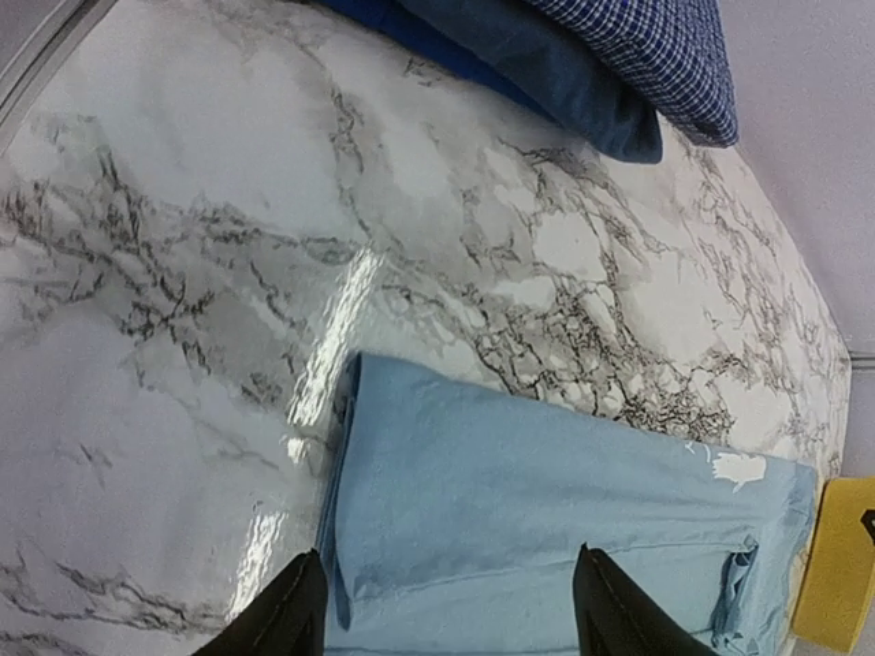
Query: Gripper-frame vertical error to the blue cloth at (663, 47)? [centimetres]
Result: 13.6 cm up
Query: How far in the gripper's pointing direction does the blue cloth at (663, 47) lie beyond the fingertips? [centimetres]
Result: 13.6 cm
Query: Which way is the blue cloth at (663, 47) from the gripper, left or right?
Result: right
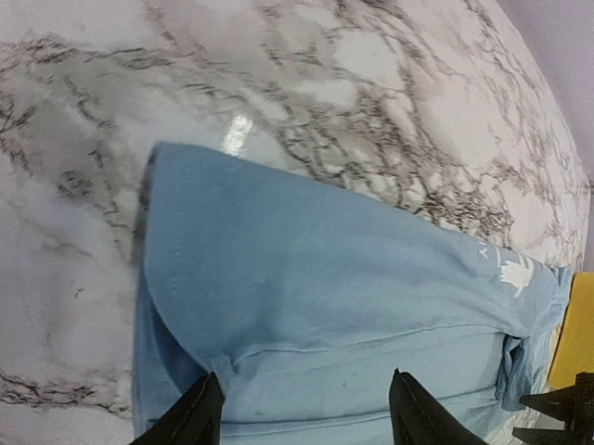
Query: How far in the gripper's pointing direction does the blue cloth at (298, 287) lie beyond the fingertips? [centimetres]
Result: 6.7 cm
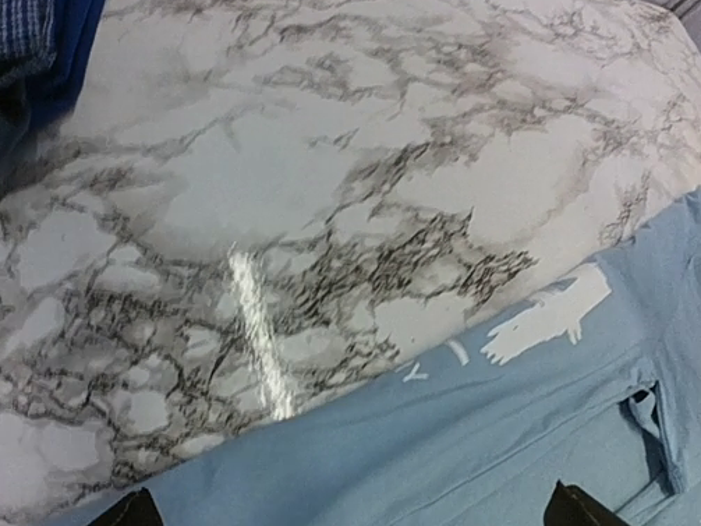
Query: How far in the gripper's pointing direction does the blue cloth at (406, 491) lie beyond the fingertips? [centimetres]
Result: 10.2 cm
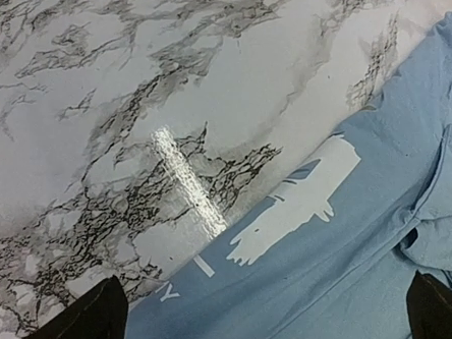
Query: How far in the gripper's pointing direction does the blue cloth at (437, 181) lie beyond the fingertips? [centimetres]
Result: 15.9 cm
